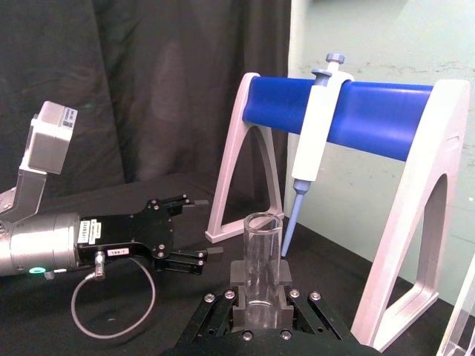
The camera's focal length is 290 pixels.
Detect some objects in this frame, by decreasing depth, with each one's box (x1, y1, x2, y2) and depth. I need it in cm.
- black curtain: [0, 0, 290, 198], 69.1 cm
- white and blue pipette: [281, 53, 354, 257], 30.3 cm

